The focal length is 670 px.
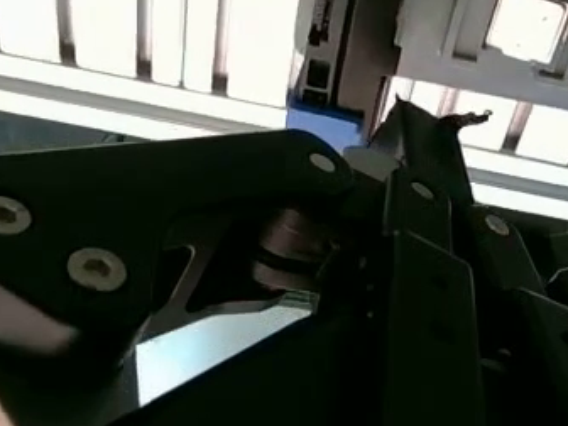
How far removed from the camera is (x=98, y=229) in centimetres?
8.3

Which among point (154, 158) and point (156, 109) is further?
point (156, 109)

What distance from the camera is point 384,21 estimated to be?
162mm

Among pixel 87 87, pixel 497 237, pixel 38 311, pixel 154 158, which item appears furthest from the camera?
pixel 87 87

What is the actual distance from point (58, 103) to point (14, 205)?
315 mm

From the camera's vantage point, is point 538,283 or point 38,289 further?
point 538,283

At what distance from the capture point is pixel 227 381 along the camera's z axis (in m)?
0.074

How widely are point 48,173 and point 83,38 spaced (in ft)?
0.941

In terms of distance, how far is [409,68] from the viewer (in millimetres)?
324

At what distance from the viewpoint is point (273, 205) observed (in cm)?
10.2

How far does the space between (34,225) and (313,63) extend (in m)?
0.109

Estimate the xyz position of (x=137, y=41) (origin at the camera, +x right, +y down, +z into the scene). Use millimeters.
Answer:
(-74, -88, 350)

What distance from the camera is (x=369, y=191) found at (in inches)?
4.81

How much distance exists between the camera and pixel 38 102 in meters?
0.379

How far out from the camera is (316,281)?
112 millimetres

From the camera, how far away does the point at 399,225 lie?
4.17 inches

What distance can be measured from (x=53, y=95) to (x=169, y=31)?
0.081m

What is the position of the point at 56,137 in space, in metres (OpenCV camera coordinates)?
(-0.459, -0.155, 1.421)

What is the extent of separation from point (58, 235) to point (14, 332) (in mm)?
12

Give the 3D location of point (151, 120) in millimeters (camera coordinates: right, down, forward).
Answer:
(-71, -51, 375)

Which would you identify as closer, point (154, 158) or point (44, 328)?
point (44, 328)

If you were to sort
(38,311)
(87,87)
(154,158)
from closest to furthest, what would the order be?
1. (38,311)
2. (154,158)
3. (87,87)
